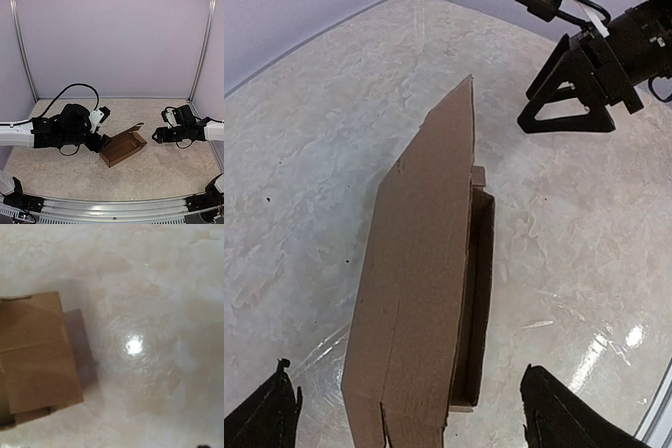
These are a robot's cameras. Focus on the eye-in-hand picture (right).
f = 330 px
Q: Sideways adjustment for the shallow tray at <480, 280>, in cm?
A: right by 6.8cm
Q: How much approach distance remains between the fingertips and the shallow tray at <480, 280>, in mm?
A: 174mm
